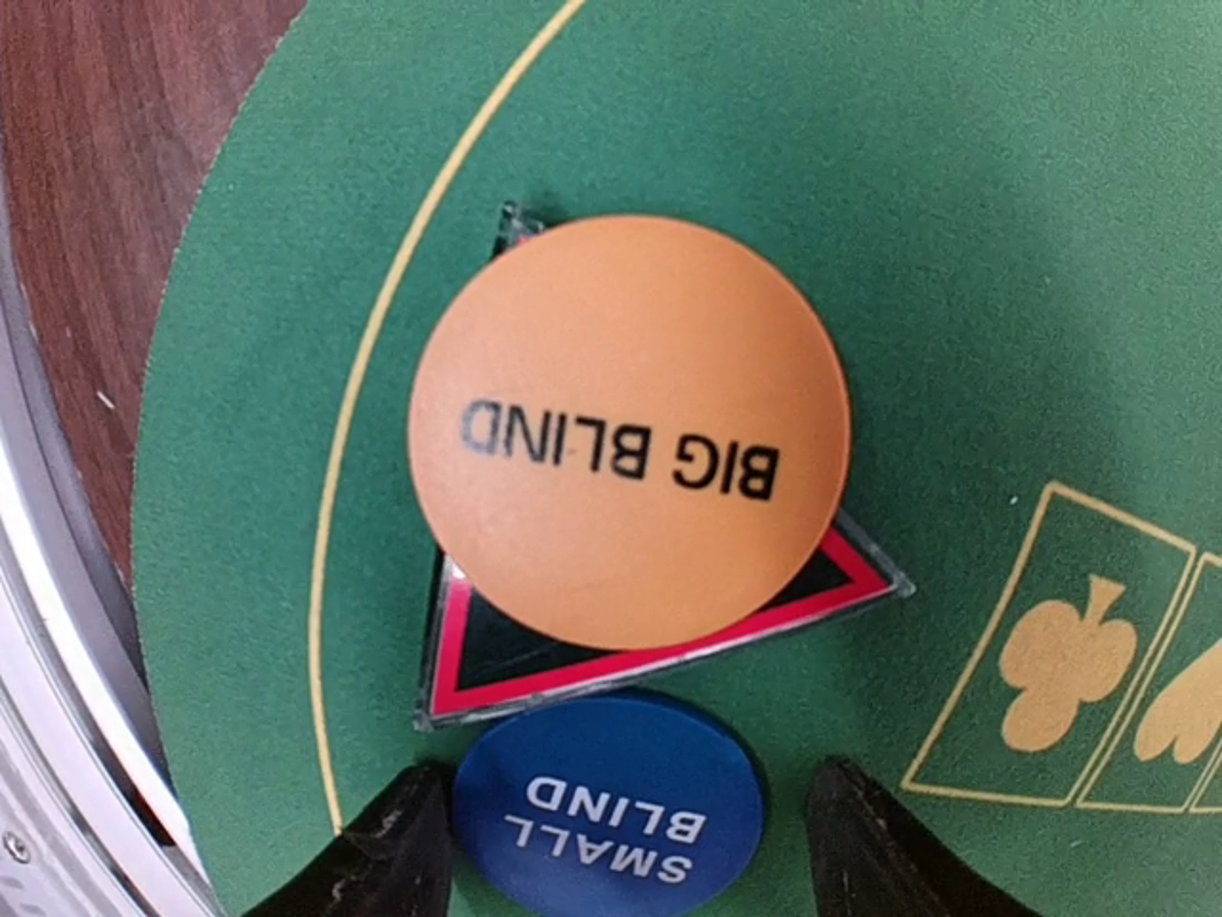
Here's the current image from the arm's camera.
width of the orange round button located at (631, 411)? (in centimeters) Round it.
5
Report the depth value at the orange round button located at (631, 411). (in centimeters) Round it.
7
